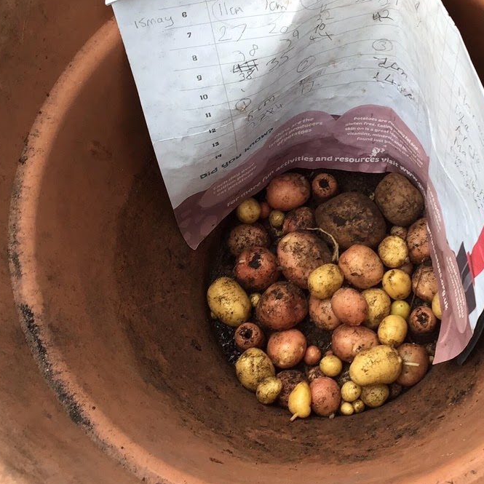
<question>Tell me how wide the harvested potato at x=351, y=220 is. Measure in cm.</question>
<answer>approx. 5.8cm</answer>
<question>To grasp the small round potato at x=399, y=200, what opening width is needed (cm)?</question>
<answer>approx. 5.3cm</answer>
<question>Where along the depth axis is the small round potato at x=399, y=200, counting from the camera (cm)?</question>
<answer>approx. 93.5cm</answer>
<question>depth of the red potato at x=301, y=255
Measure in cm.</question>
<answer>approx. 93.2cm</answer>
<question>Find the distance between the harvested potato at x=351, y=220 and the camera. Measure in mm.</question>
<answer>approx. 944mm</answer>
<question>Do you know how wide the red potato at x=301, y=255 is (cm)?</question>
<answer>approx. 5.2cm</answer>
